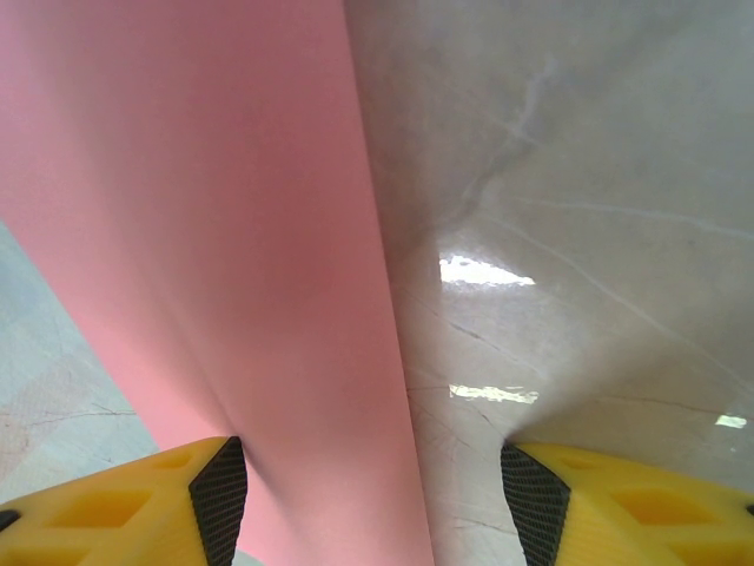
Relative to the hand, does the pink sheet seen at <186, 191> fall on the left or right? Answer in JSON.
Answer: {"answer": "left"}
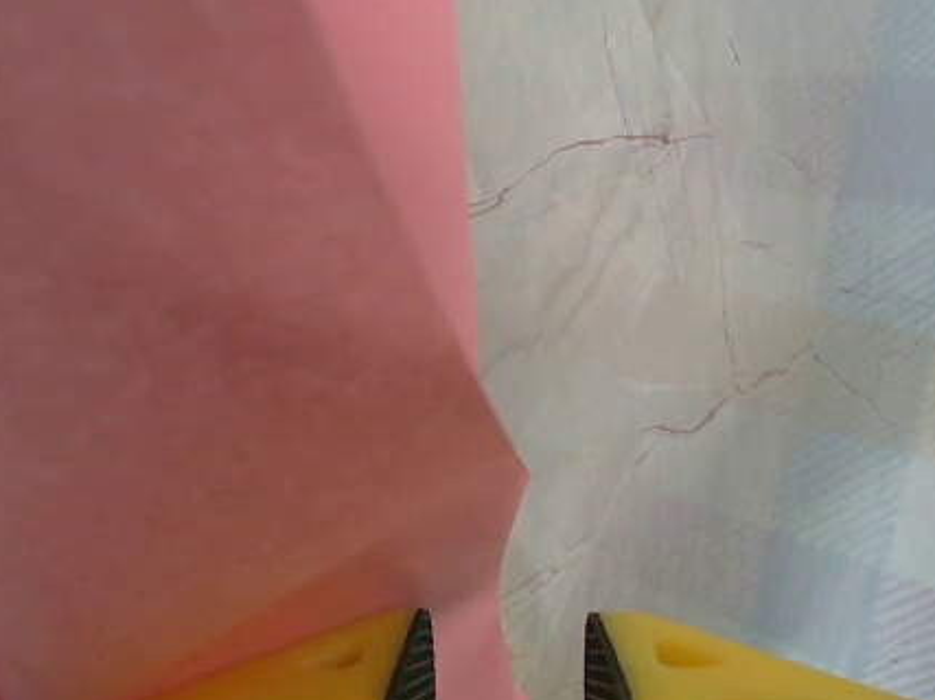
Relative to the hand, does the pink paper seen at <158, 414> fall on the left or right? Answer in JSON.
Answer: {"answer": "left"}
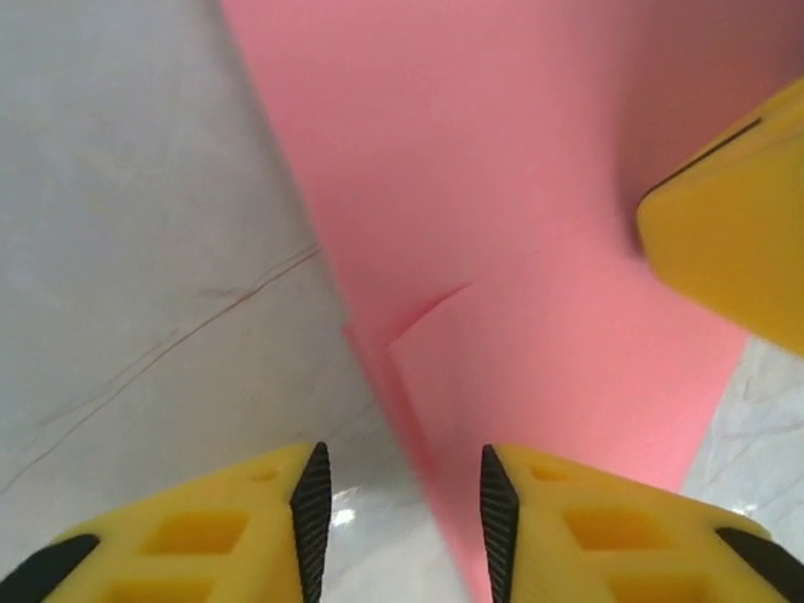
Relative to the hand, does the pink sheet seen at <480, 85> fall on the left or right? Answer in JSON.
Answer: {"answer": "right"}
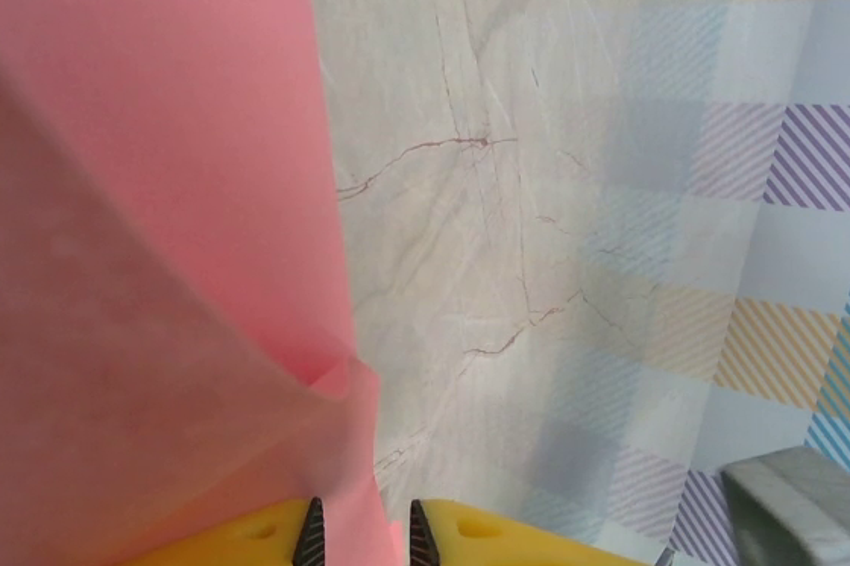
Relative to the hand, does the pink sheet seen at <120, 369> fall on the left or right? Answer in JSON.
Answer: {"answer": "left"}
